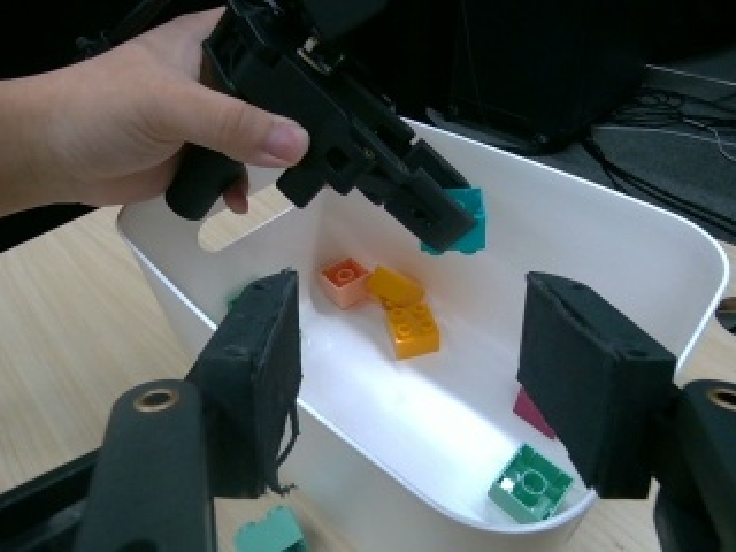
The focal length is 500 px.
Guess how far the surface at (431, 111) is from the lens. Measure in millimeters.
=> The depth is 1893 mm.
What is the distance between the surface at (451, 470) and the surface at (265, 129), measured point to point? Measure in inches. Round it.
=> Best guess: 9 in.
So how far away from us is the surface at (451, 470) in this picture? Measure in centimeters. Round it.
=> Close to 29 cm.
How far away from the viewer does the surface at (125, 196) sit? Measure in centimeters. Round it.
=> Close to 23 cm.
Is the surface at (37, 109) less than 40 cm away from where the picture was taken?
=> Yes
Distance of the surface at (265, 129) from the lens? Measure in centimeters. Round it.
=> Looks like 19 cm.
